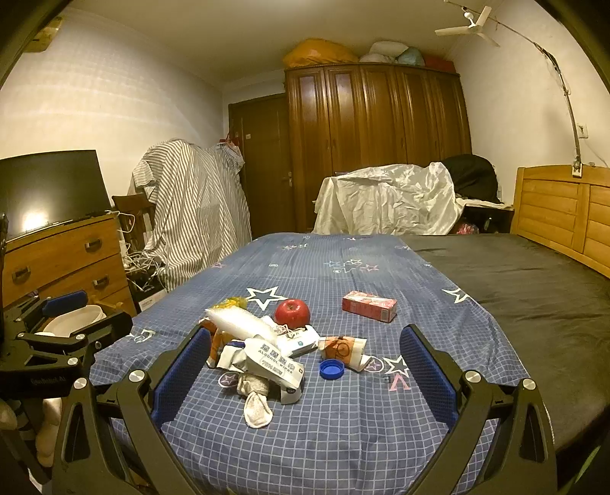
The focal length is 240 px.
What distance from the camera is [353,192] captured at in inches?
64.15

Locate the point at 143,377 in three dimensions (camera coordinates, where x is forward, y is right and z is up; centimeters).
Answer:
(6.5, -6.1, -4.4)

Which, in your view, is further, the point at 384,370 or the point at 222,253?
the point at 222,253

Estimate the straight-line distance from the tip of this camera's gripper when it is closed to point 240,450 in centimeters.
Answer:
21.1

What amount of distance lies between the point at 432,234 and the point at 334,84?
1.709 meters

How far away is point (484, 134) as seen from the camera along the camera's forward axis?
4.699ft

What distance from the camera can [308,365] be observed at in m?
0.365

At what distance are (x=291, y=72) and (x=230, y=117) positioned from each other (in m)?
1.078

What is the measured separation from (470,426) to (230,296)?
666 millimetres

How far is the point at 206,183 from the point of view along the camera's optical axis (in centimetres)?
172.0

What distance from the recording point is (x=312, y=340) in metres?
0.419

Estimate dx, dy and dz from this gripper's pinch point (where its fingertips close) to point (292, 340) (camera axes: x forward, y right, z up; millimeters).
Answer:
(279, -23, -106)

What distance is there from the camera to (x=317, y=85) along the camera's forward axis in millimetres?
1850

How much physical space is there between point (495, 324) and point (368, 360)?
1.061ft

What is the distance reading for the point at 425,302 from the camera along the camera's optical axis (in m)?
0.554

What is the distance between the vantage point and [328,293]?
25.98 inches

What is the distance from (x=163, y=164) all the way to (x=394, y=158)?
1961mm

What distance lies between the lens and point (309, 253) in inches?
41.25

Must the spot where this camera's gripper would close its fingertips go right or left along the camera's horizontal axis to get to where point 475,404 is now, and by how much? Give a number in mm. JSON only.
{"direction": "right", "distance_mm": 55}

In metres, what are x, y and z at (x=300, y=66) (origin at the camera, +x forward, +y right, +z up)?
(1.783, -0.045, 1.978)

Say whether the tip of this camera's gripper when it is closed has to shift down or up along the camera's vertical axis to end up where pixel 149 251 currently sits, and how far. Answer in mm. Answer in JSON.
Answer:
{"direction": "up", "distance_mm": 94}

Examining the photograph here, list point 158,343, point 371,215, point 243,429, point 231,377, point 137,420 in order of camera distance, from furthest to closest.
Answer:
point 371,215
point 158,343
point 231,377
point 243,429
point 137,420

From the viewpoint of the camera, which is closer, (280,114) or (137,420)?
(137,420)

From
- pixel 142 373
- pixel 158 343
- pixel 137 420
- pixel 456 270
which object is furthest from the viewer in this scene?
pixel 456 270

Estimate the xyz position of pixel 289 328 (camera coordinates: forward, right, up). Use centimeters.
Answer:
(46.6, -3.1, -13.8)

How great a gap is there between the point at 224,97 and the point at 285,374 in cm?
329.9

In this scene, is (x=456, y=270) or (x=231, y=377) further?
(x=456, y=270)
